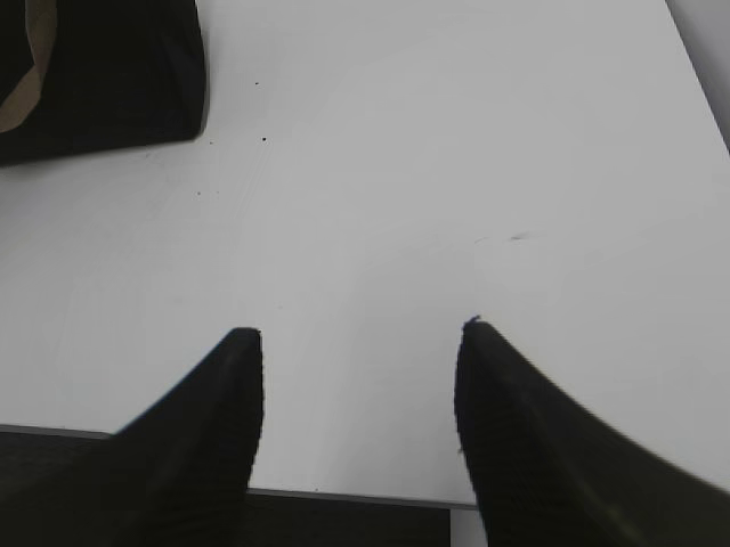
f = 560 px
How long would a straight line from the point at (339, 55) to the point at (640, 90) be, in cm?
Answer:
26 centimetres
Distance from camera: which is greater, the point at (419, 458) or the point at (381, 277)?
Answer:
the point at (381, 277)
What depth does the camera see the point at (640, 90) at, in cm?
Answer:
48 centimetres
How much larger is the depth of the point at (339, 55) than that of the point at (446, 496), in cm?
Answer:
18 centimetres
From this vantage point, how far off is the point at (420, 474), in cm?
Answer:
33 centimetres
Measure how far the point at (446, 496) and the point at (307, 389) are from each other. Use cm.
Answer:
10 centimetres
Kindly provide the distance between the point at (381, 277) and the point at (419, 458). Use cm.
Answer:
12 centimetres
Report the depth value at the point at (307, 389). Use cm.
Answer:
35 centimetres
